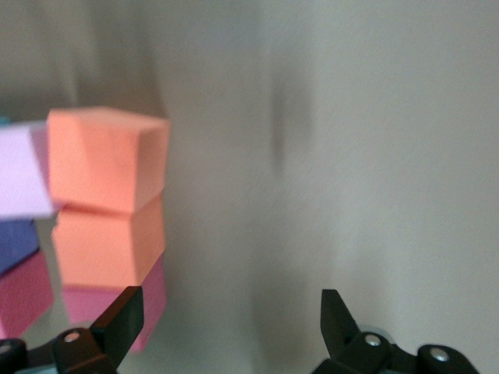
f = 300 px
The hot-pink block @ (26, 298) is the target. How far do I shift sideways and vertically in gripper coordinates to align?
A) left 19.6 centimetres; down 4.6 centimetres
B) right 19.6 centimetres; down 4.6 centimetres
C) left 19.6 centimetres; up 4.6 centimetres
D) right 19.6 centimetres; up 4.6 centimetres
A) left 19.6 centimetres; down 4.6 centimetres

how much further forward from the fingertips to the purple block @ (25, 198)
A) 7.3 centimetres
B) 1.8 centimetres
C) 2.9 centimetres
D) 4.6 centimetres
D) 4.6 centimetres

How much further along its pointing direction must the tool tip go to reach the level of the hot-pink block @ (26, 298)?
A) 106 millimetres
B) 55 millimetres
A) 106 millimetres

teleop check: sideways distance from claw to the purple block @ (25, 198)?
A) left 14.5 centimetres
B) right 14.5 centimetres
A) left 14.5 centimetres

